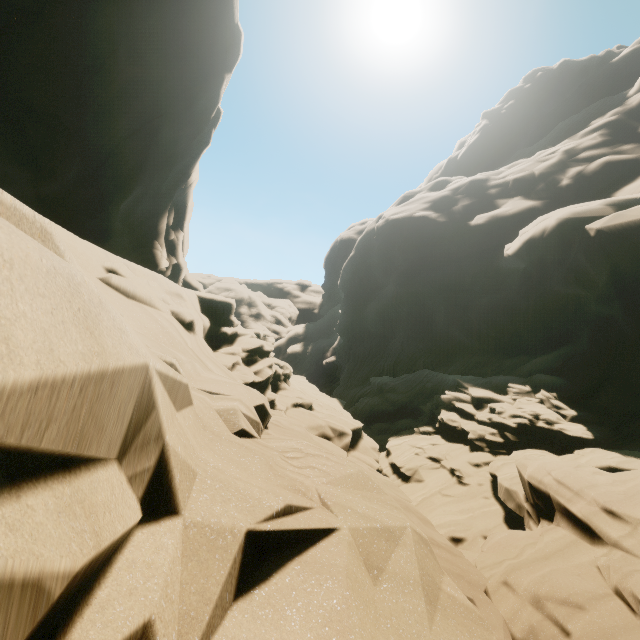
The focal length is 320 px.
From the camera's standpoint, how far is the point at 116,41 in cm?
1309

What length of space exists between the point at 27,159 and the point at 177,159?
763 centimetres

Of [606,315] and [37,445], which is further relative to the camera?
[606,315]

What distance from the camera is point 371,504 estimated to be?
10.2 feet

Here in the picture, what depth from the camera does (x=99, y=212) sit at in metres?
16.4

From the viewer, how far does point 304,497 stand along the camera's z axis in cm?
276

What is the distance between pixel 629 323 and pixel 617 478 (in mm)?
12564

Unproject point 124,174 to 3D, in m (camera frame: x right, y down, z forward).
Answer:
(-9.87, -7.35, 16.16)

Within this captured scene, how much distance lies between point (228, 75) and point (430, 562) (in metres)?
21.8

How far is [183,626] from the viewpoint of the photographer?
1321 mm

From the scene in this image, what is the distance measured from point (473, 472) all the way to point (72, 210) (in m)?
22.7

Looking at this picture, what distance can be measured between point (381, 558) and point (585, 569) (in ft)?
28.5

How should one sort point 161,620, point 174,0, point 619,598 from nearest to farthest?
point 161,620
point 619,598
point 174,0

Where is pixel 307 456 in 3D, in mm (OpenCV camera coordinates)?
(-140, 1527, 3580)

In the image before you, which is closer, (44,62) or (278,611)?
(278,611)

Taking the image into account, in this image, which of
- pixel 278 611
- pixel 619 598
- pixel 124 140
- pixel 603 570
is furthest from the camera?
pixel 124 140

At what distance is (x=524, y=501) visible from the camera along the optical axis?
435 inches

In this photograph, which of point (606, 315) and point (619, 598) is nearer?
point (619, 598)

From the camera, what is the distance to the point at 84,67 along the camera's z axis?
12.8m

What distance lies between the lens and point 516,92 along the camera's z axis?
59.6m

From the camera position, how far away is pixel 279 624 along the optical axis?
5.20ft

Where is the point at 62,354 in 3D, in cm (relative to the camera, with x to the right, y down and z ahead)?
(-61, 8, 75)

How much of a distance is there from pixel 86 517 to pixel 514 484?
574 inches
